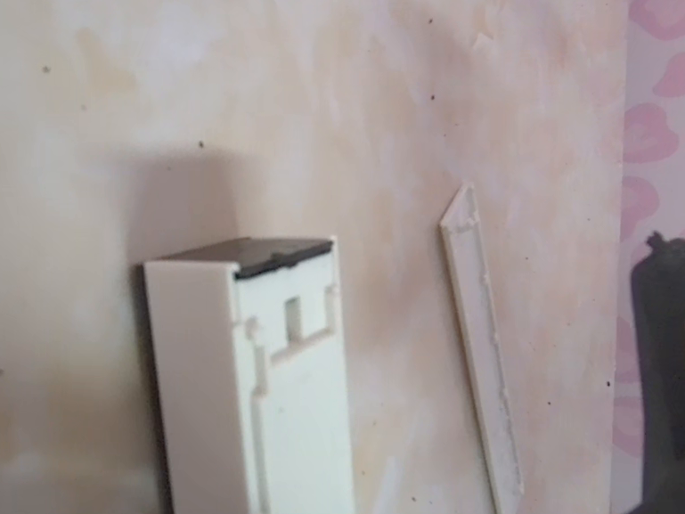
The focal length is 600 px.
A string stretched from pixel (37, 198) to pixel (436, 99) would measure 14.9 cm.
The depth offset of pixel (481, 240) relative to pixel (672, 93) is -37.4 cm.
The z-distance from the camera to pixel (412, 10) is 18.5 cm.
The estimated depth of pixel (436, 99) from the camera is 20.3 cm.
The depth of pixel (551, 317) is 34.9 cm.
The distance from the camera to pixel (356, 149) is 15.7 cm.
